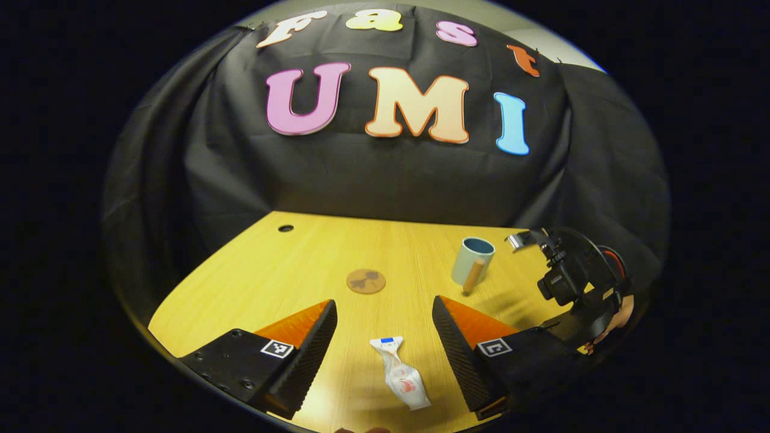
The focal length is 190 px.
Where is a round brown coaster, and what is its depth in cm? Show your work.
Pixel: (364, 278)
Opposite edges: (346, 281), (385, 281)
Size in pixels = 385 - 346 = 39 px
Real size: about 8.0 cm
Depth = focal length * real size / size in pixels = 190 * 8.0 / 39 = 39.0 cm
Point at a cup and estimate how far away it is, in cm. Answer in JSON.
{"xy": [477, 245], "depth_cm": 39.6}
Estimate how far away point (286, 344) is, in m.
0.064
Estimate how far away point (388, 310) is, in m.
0.312
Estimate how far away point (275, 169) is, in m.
0.580
